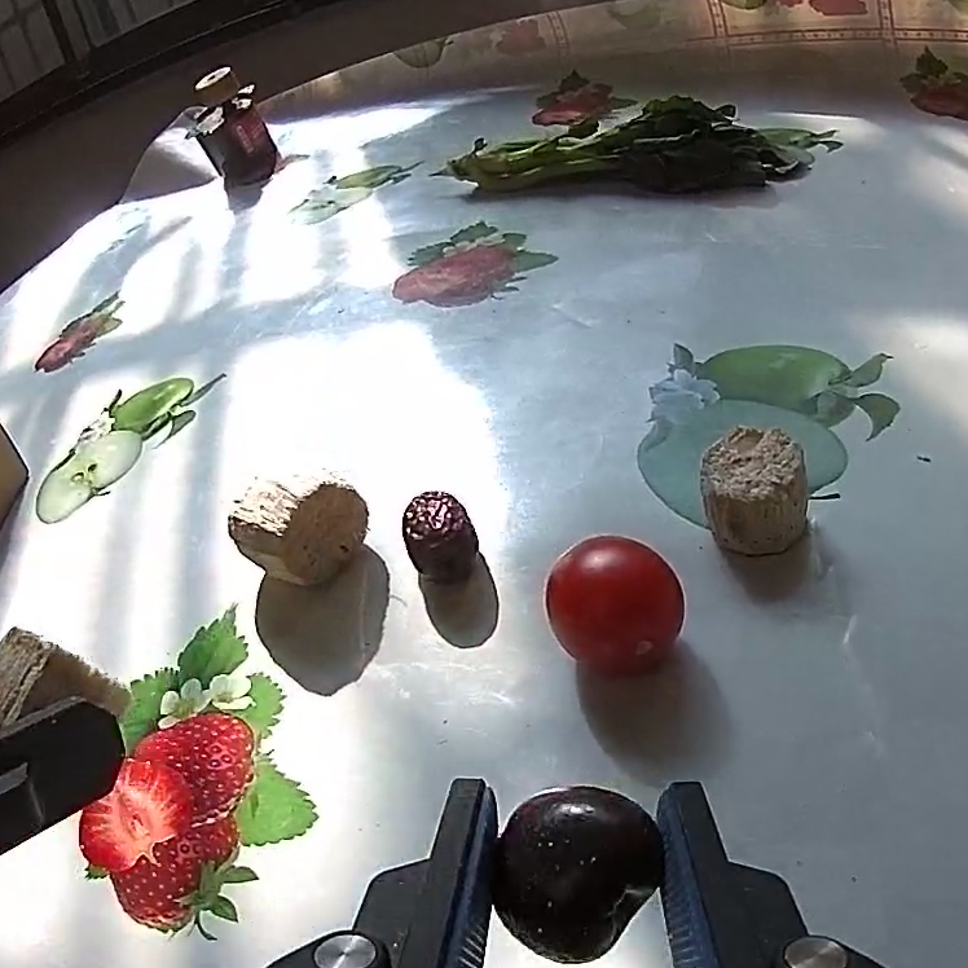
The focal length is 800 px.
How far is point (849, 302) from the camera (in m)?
0.268
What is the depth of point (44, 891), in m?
0.167
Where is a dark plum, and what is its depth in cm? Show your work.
Pixel: (577, 870)
Edges: (509, 819), (635, 916)
Apparent size = sqrt((635 - 509)**2 + (916 - 819)**2) = 159 px
Actual size ~ 2.3 cm
Depth = focal length * actual size / apparent size = 800 * 2.3 / 159 = 11.6 cm
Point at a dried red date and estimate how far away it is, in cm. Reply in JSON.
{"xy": [439, 533], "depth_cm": 20.1}
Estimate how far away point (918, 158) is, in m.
0.357
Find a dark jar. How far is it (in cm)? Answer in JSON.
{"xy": [238, 126], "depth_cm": 52.8}
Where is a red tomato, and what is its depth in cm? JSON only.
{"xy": [616, 602], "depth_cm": 16.8}
